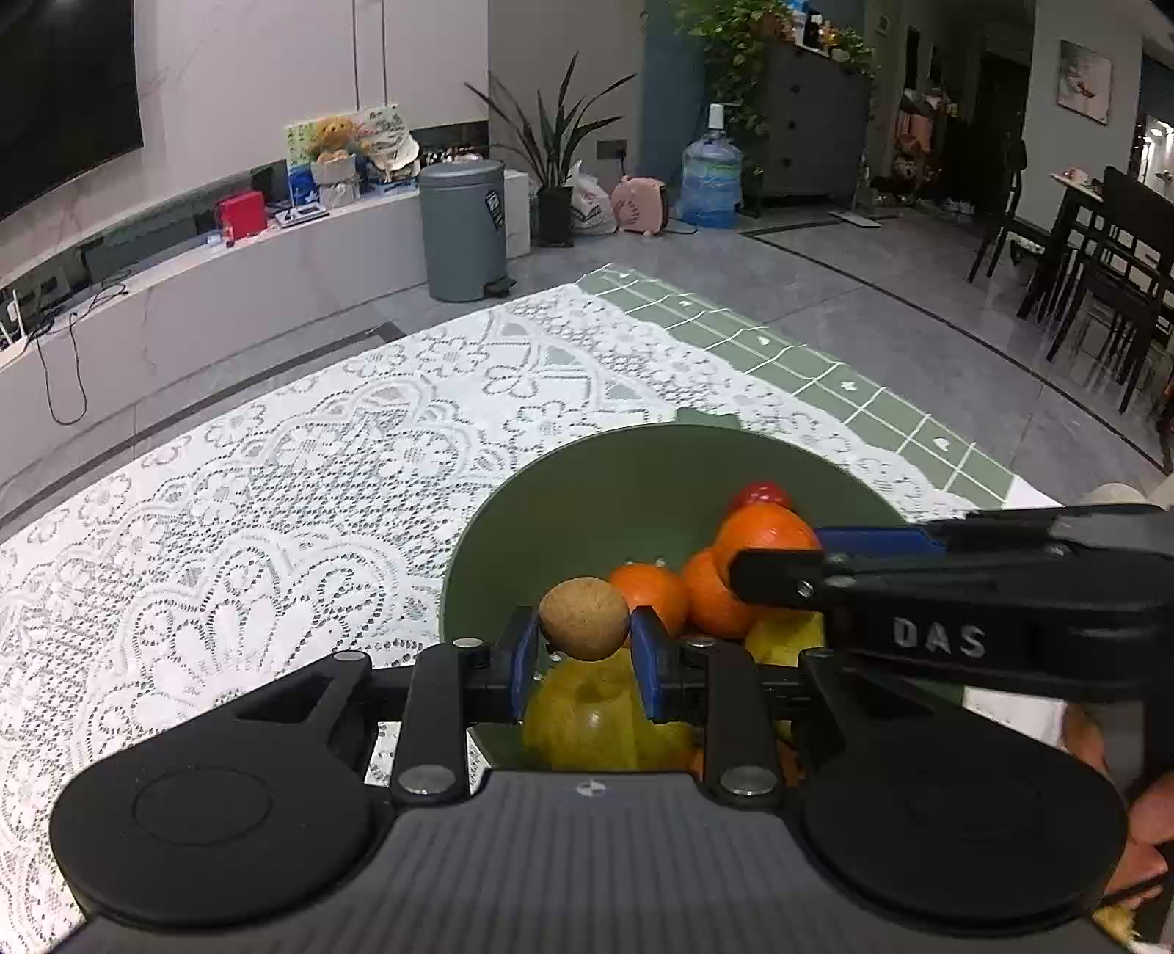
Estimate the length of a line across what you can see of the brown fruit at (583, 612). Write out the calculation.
Actual size ~ 2.4 cm
Edges: (573, 578), (597, 660)
Size in the image = sqrt((597 - 573)**2 + (660 - 578)**2) = 85 px
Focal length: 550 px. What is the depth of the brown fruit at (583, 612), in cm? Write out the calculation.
Distance = focal length * actual size / size in the image = 550 * 2.4 / 85 = 15.5 cm
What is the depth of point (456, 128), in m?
1.594
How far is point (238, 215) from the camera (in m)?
1.198
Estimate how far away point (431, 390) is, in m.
0.419
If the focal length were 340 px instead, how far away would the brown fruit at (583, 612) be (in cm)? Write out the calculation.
Distance = focal length * actual size / size in the image = 340 * 2.4 / 85 = 9.6 cm
